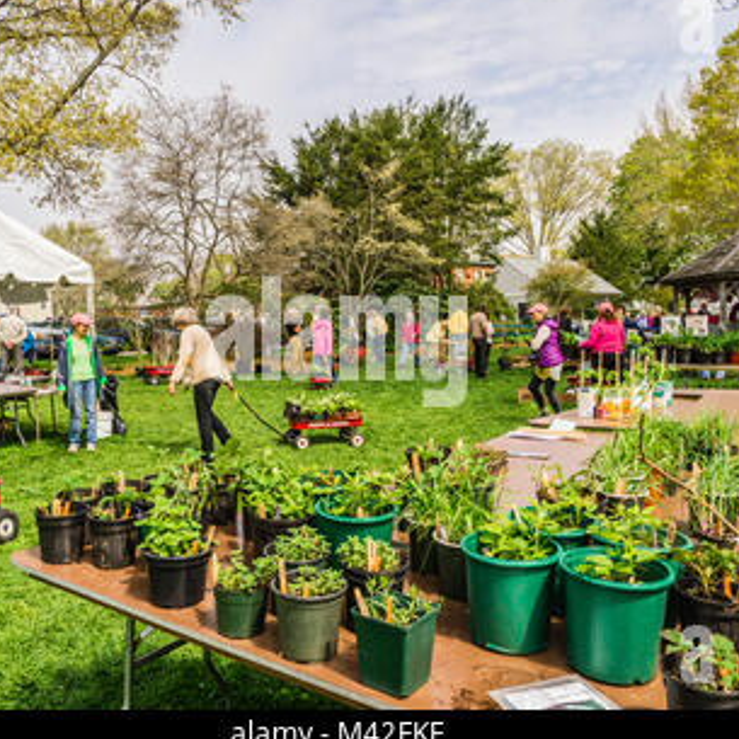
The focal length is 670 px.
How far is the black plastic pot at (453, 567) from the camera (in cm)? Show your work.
Edges: (449, 542), (454, 600)
Physical size ≈ 18.3 cm
Apparent size = √((454 − 449)² + (600 − 542)²) = 58 px
Distance from the camera = focal length × physical size / apparent size = 670 × 18.3 / 58 = 211.4 cm
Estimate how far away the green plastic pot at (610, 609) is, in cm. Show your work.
Edges: (604, 547), (604, 684)
Physical size ≈ 33.6 cm
Apparent size = 684 − 547 = 137 px
Distance from the camera = focal length × physical size / apparent size = 670 × 33.6 / 137 = 164.3 cm
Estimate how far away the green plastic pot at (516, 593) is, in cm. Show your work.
Edges: (481, 532), (481, 647)
Physical size ≈ 30.8 cm
Apparent size = 647 − 532 = 115 px
Distance from the camera = focal length × physical size / apparent size = 670 × 30.8 / 115 = 179.4 cm
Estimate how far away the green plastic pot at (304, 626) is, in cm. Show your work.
Edges: (307, 596), (307, 664)
Physical size ≈ 18.3 cm
Apparent size = 664 − 596 = 68 px
Distance from the camera = focal length × physical size / apparent size = 670 × 18.3 / 68 = 180.3 cm
